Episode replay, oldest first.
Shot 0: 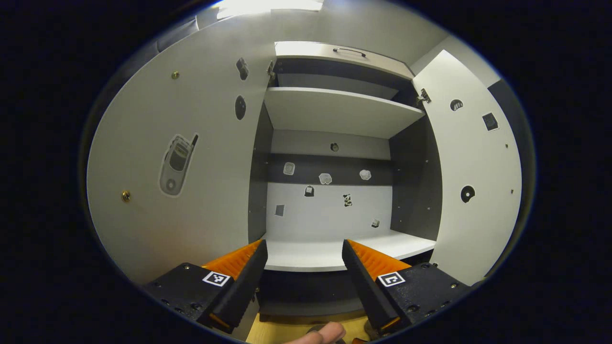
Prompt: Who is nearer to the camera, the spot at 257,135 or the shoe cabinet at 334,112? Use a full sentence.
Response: Between the spot at 257,135 and the shoe cabinet at 334,112, the one more in the foreground is the spot at 257,135.

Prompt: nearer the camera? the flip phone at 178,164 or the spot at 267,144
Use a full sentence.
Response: Between the flip phone at 178,164 and the spot at 267,144, the one more in the foreground is the flip phone at 178,164.

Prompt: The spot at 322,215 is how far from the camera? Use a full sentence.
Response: Looking through the camera, the spot at 322,215 is about 531 mm away.

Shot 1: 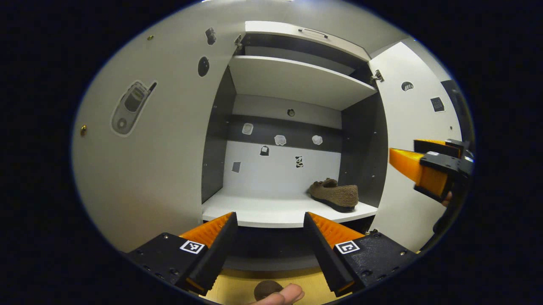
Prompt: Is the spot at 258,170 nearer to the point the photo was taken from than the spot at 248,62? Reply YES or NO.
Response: NO

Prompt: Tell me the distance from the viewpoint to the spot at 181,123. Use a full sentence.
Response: From where the picture was taken, the spot at 181,123 is about 145 mm away.

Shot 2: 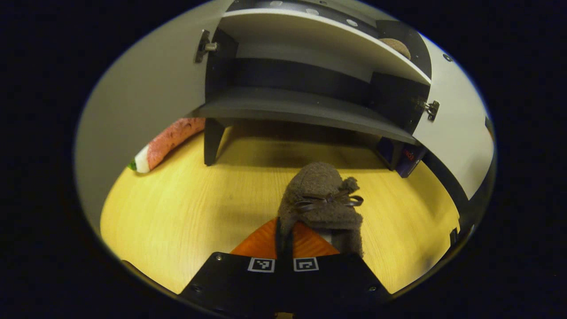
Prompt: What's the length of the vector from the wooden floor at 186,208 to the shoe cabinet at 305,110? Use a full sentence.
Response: A string stretched from the wooden floor at 186,208 to the shoe cabinet at 305,110 would measure 235 mm.

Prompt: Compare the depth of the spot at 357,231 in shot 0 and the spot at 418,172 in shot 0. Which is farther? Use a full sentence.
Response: Between the spot at 418,172 in shot 0 and the spot at 357,231 in shot 0, the one that lies farther from the camera is the spot at 357,231 in shot 0.

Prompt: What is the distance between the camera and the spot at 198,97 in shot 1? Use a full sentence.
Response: Judging by eye, the spot at 198,97 in shot 1 is 173 mm from the camera.

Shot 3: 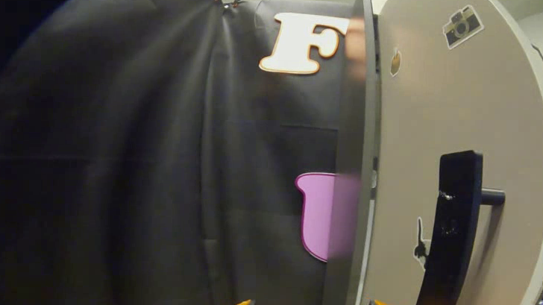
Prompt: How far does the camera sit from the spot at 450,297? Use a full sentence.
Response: In camera coordinates, the spot at 450,297 has a depth of 69 mm.

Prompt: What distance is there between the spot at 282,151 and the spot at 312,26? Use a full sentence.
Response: As the crow flies, the spot at 282,151 to the spot at 312,26 is 514 mm.

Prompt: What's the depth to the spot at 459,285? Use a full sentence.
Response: Measured from the camera, the spot at 459,285 is 68 mm away.

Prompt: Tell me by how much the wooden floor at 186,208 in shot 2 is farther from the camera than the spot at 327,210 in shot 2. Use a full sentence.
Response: Seen from the camera, the wooden floor at 186,208 in shot 2 lies further off than the spot at 327,210 in shot 2 by about 35 mm.

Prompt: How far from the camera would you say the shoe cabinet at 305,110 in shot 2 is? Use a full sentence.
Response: The range from the camera to the shoe cabinet at 305,110 in shot 2 is 188 mm.

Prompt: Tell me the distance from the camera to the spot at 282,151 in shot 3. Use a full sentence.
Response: In camera coordinates, the spot at 282,151 in shot 3 has a depth of 684 mm.

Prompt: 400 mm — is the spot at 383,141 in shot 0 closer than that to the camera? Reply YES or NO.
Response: NO

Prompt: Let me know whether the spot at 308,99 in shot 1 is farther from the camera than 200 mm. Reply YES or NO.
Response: YES

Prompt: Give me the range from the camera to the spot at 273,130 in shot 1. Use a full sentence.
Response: The spot at 273,130 in shot 1 lies at roughly 523 mm from the camera.

